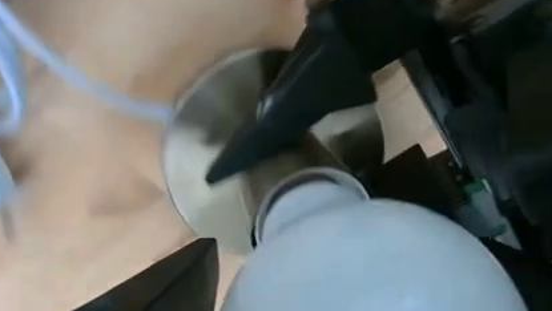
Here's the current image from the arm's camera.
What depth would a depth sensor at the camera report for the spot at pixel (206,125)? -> around 18 cm
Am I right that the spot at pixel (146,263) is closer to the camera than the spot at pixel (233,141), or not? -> no
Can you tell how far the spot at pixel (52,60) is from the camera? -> around 17 cm
